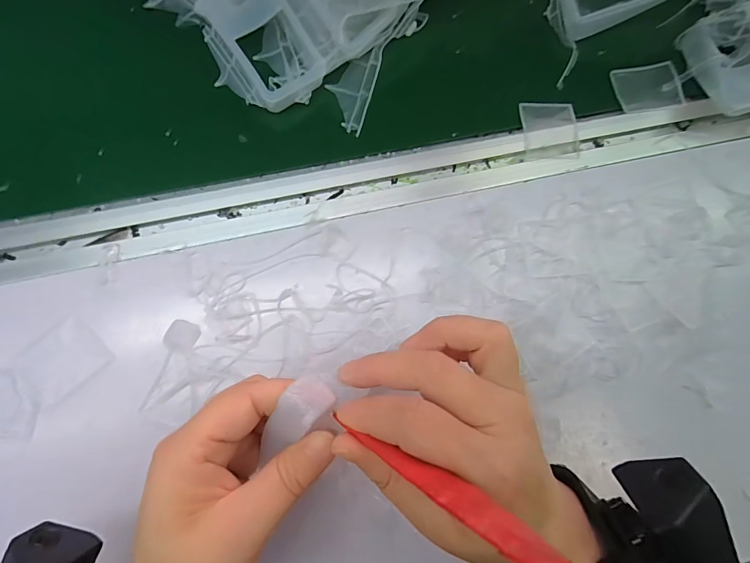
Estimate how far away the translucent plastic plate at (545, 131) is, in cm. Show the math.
Edges: (523, 131), (577, 131)
True size: about 4.4 cm
Size in the image = 577 - 523 = 54 px
Focal length: about 380 px
Depth = focal length * true size / size in the image = 380 * 4.4 / 54 = 31.0 cm
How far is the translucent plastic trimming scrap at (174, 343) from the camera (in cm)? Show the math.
Edges: (189, 321), (141, 410)
True size: about 6.8 cm
Size in the image = sqrt((189 - 141)^2 + (410 - 321)^2) = 101 px
Depth = focal length * true size / size in the image = 380 * 6.8 / 101 = 25.6 cm
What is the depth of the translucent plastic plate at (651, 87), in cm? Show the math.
Edges: (614, 93), (680, 80)
True size: about 5.5 cm
Size in the image = sqrt((680 - 614)^2 + (93 - 80)^2) = 67 px
Depth = focal length * true size / size in the image = 380 * 5.5 / 67 = 31.2 cm
